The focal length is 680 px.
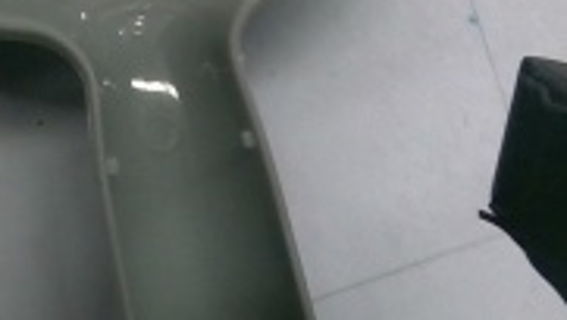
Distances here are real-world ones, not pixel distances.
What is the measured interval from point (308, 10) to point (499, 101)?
49 millimetres

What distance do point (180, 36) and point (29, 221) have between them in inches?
1.98

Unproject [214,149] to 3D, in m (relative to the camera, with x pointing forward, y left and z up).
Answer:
(0.092, 0.010, 0.001)

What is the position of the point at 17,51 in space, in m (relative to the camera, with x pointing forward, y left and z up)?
(0.125, 0.051, 0.021)

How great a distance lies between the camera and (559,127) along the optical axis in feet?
0.294

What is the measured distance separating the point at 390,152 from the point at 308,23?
0.108 feet

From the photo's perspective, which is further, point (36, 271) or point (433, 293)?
point (433, 293)

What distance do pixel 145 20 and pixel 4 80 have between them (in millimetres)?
42

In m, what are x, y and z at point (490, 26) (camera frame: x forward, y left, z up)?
(0.164, -0.047, 0.031)

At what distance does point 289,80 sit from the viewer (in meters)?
0.145

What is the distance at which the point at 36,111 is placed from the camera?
124 mm

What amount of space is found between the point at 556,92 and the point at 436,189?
0.209ft

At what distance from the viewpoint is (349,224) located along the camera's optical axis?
14.5 cm

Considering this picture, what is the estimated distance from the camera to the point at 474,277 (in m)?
0.153

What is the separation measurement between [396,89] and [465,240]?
0.117 feet

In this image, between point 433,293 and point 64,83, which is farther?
point 433,293

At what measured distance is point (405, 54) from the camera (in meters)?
0.156

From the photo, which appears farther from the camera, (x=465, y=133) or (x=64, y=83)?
(x=465, y=133)

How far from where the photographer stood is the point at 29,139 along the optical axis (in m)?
0.123

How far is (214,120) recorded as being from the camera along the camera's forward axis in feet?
0.298

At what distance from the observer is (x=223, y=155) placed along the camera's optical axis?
0.092m
